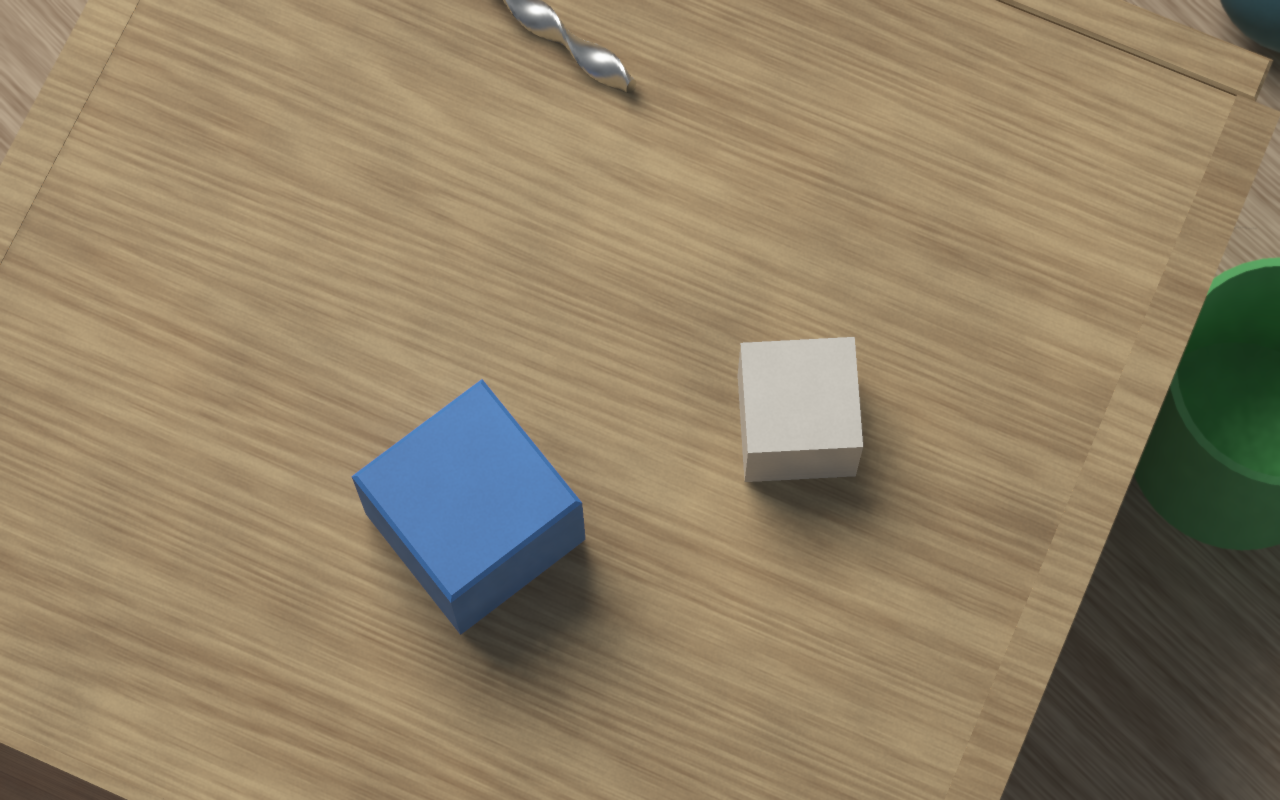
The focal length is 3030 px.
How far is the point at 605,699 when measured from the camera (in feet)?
2.645

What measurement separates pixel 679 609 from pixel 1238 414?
37.4cm

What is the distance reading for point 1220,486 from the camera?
3.418ft

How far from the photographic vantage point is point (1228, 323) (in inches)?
43.38

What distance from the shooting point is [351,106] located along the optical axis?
85.4 centimetres

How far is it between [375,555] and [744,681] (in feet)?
0.345

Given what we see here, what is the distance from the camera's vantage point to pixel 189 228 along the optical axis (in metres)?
0.844

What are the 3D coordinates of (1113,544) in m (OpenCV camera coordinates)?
(0.173, 0.053, 1.109)

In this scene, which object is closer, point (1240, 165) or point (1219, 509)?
point (1240, 165)

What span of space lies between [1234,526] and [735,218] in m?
0.313

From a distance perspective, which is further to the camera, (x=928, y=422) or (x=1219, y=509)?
(x=1219, y=509)

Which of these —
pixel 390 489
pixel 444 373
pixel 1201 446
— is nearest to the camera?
pixel 390 489

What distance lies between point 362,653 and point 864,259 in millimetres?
176

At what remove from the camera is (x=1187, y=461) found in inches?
41.16

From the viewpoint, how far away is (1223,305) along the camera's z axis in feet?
3.528

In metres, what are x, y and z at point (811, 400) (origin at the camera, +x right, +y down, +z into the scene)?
(0.045, 0.000, 0.797)

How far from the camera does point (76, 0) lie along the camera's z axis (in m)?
1.171

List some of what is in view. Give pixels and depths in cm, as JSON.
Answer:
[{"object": "cube", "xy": [799, 409], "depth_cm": 79.7}]
